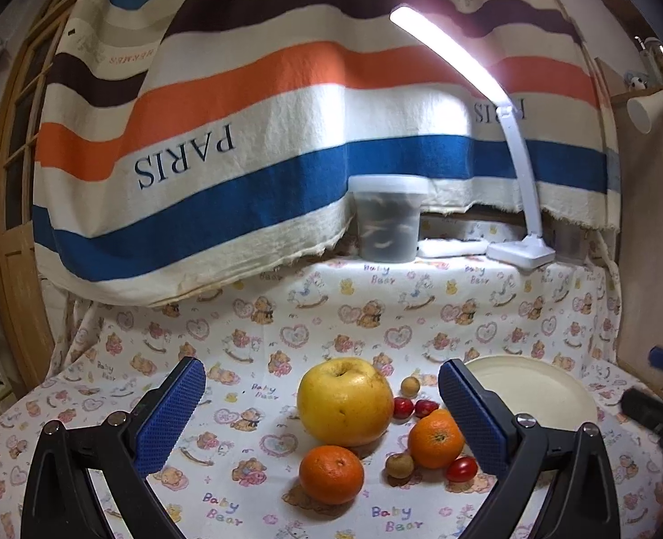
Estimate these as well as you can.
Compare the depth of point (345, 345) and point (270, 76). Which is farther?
Point (345, 345)
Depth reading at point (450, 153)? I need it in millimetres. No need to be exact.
About 330 millimeters
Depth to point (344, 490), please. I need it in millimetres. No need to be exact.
About 146 millimeters
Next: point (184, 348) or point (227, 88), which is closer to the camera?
Point (227, 88)
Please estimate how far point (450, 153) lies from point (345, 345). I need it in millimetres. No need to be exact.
About 294 millimeters
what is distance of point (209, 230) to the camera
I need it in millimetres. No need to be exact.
About 277 millimeters
